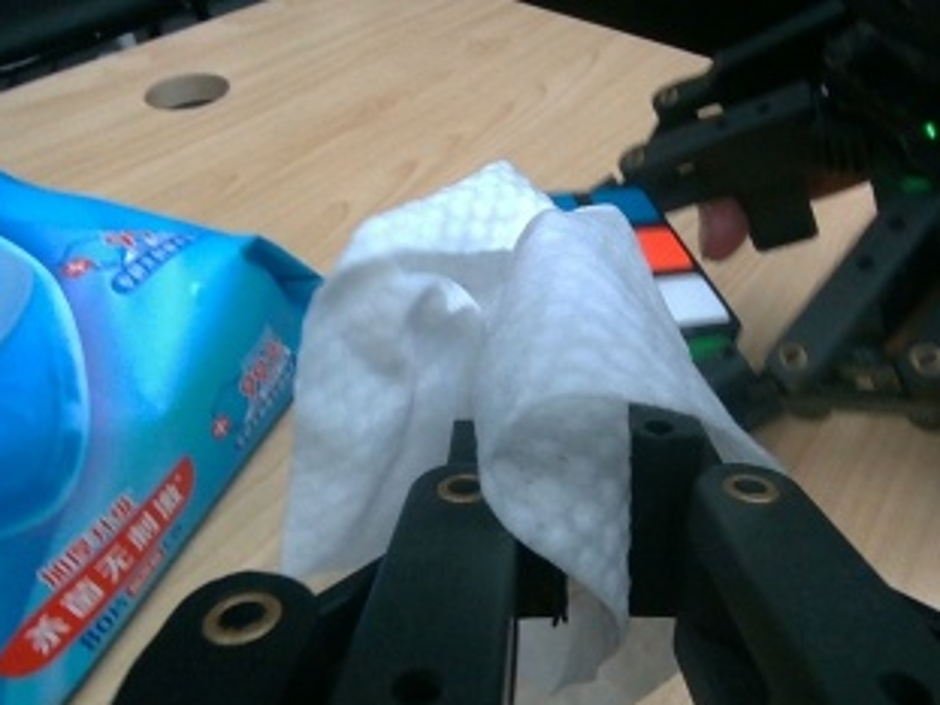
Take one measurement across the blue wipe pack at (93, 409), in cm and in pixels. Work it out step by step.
True size ≈ 13.4 cm
Edges: (93, 201), (93, 664)
Size in pixels = 664 − 201 = 463 px
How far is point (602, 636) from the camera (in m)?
0.082
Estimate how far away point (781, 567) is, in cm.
5.9
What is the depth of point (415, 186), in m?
0.333
